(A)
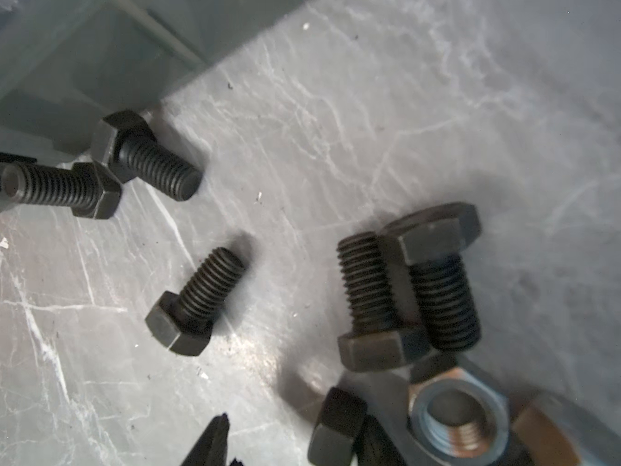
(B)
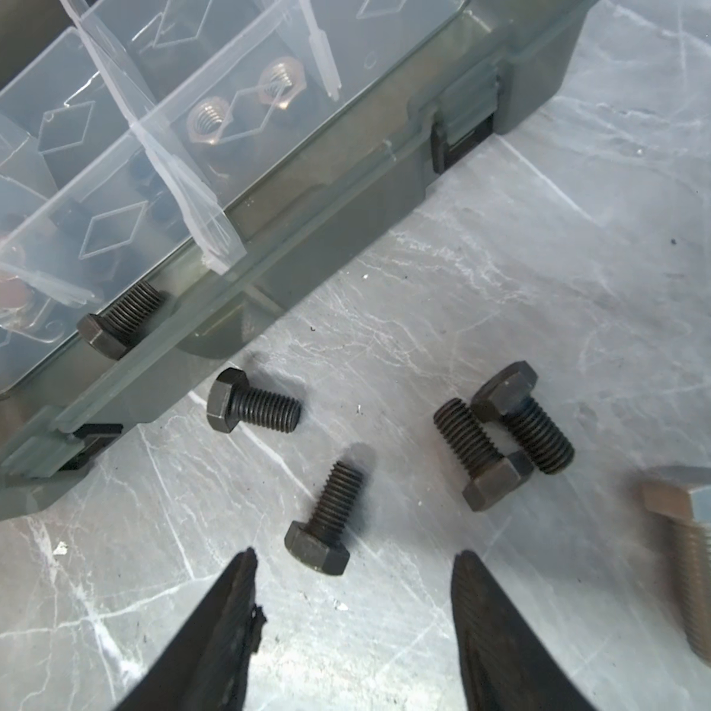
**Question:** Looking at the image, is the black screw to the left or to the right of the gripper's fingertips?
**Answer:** left

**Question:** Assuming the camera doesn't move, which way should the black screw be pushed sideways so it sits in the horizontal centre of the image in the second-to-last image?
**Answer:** right

